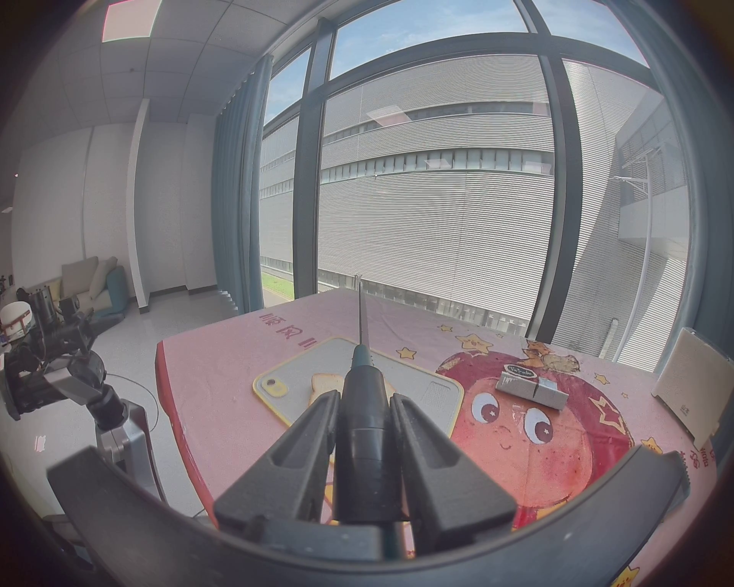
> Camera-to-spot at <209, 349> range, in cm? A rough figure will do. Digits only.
31
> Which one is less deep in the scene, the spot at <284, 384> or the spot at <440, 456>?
spot at <440, 456>
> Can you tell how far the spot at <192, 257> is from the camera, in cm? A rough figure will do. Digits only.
237
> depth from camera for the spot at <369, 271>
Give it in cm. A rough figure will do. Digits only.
121
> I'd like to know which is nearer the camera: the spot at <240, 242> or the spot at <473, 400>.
spot at <473, 400>
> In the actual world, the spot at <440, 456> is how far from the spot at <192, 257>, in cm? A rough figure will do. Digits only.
354
